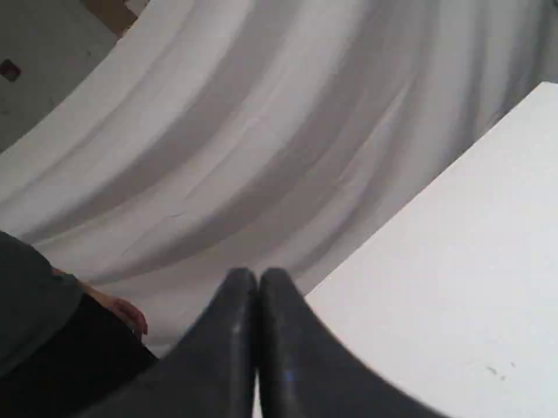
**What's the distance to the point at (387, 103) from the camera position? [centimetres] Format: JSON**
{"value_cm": 119.9}

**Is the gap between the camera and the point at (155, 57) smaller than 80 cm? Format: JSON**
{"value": false}

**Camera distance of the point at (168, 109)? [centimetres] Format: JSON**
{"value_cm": 109.9}

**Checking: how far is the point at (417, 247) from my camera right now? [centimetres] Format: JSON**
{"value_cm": 62.7}

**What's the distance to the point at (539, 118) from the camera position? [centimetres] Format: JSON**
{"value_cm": 62.4}

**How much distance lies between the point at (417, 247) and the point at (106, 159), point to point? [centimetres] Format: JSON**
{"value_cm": 75.0}

